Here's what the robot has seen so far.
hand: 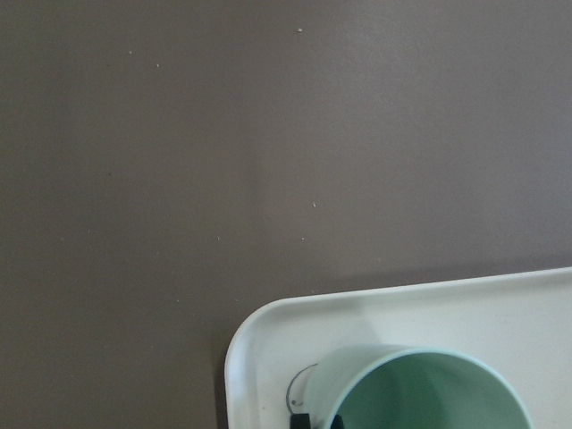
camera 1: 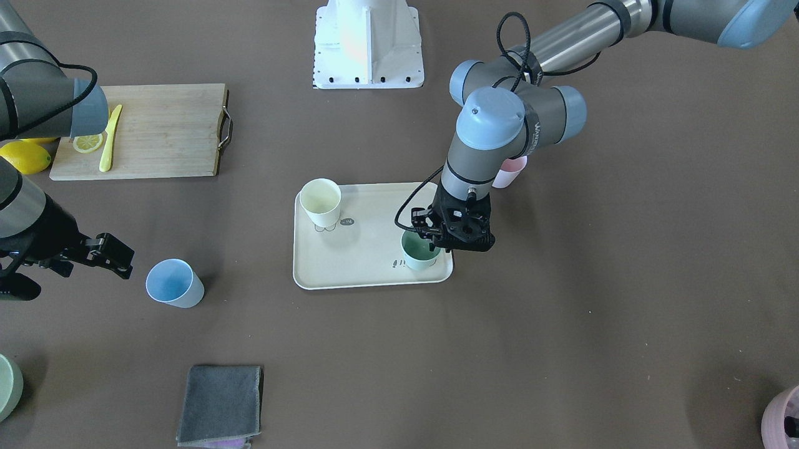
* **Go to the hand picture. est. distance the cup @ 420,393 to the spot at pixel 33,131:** 24.4 cm
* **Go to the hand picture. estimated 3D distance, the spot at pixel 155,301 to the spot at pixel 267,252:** 6.4 cm
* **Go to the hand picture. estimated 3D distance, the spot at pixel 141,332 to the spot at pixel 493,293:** 19.3 cm
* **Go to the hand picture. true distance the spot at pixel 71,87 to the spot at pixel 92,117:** 2.1 cm
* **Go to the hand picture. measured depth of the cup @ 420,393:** 20.2 cm
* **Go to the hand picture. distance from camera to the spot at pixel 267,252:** 22.8 cm
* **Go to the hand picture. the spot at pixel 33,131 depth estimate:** 22.6 cm
